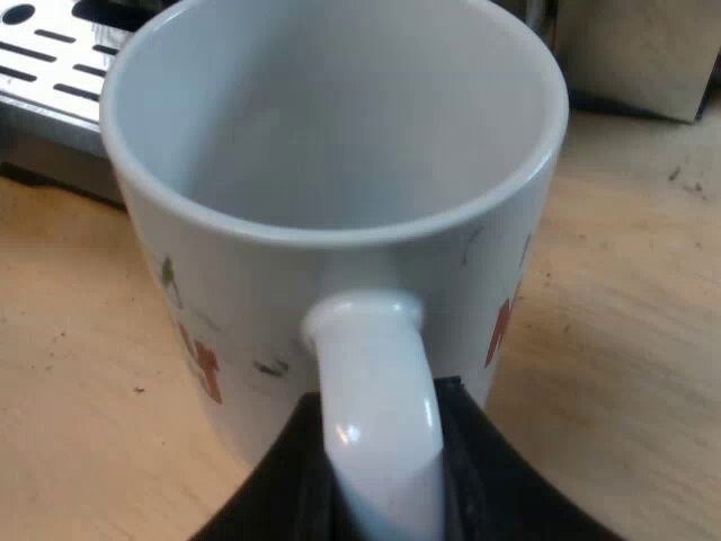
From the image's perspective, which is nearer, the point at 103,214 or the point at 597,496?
the point at 597,496

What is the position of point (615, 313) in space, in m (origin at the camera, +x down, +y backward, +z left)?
(0.014, -0.305, -0.108)

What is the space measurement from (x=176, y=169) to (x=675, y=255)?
9.76 inches

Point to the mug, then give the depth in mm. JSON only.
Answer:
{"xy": [338, 147], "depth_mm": 178}

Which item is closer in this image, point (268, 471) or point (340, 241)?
point (268, 471)

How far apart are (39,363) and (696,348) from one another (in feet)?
0.965

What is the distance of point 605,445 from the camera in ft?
0.899

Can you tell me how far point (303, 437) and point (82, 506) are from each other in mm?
237

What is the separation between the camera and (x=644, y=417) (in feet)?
0.913

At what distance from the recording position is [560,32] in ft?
1.137

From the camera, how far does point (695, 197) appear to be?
1.095ft

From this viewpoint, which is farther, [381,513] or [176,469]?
[176,469]

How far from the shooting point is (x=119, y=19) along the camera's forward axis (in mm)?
375

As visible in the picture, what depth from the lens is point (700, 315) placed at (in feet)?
0.985

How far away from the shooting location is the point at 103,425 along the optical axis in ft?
0.997

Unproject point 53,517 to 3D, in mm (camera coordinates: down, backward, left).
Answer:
(96, -284, 130)

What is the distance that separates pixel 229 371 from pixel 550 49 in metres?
0.280

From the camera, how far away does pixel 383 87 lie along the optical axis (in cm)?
16.5
